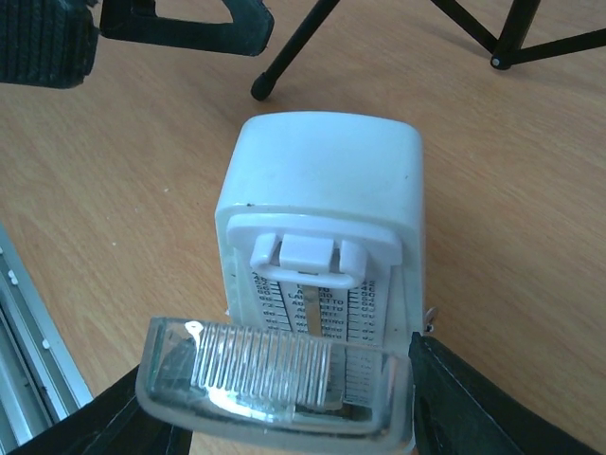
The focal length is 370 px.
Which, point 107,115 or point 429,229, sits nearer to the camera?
point 429,229

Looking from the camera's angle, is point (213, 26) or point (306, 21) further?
point (306, 21)

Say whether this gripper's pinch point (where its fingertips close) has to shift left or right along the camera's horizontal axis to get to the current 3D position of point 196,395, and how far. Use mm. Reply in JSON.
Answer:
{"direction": "left", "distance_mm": 19}

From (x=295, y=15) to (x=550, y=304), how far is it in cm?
38.5

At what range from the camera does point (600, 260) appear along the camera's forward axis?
0.252 meters

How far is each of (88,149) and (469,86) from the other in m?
0.365

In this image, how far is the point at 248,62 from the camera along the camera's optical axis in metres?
0.394

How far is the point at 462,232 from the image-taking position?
0.894 feet

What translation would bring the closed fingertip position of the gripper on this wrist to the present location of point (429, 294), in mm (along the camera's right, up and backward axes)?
(87, -14, -158)

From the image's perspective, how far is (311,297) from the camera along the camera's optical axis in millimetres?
81

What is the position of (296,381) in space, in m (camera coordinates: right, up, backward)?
(-0.001, -0.028, -0.066)

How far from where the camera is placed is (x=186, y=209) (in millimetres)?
309

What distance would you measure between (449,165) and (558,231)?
0.091m

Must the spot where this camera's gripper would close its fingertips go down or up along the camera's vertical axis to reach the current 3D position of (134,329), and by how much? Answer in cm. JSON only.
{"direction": "down", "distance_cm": 4.0}

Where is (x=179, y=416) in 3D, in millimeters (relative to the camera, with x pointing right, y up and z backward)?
(-21, -34, -65)

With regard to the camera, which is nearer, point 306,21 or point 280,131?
point 280,131

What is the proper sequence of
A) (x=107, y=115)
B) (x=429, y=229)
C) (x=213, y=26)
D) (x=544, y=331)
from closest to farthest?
(x=213, y=26) → (x=544, y=331) → (x=429, y=229) → (x=107, y=115)

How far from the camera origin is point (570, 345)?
0.228m

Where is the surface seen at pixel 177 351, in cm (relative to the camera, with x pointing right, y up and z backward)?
(-2.3, -2.4, -7.0)

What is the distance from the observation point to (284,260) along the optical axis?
0.067 meters

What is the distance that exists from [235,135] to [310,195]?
0.294 metres

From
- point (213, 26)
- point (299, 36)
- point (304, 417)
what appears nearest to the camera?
point (304, 417)

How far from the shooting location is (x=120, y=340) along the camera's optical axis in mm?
260

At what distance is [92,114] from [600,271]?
461 millimetres

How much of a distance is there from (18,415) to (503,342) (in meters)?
0.319

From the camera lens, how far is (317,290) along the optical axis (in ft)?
0.260

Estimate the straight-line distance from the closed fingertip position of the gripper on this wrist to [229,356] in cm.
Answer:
3.2
